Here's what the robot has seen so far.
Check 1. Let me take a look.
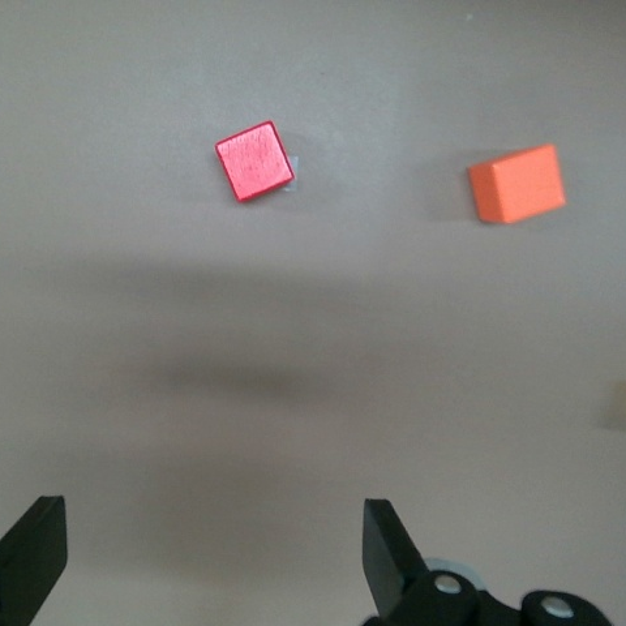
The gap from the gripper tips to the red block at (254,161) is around 29.6cm.
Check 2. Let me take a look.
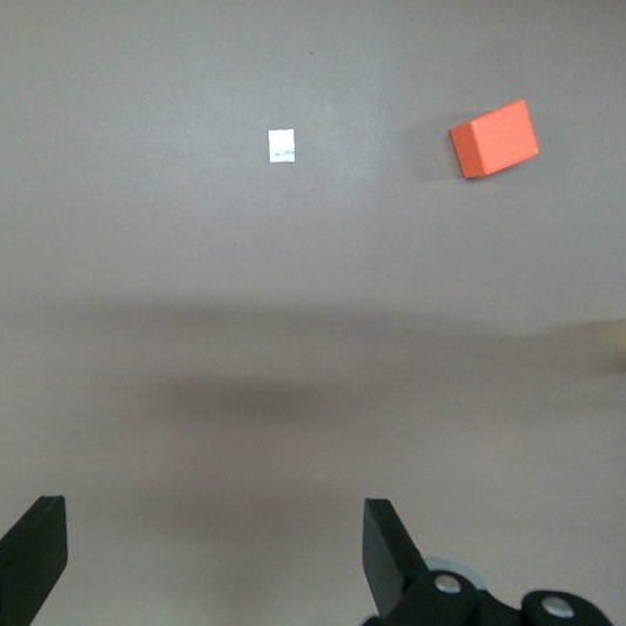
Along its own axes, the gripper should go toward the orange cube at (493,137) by 22.3cm to the right and 19.5cm up.
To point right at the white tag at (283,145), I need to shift 4.4cm to the right and 20.0cm up.
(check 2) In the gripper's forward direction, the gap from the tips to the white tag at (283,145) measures 33.9cm.
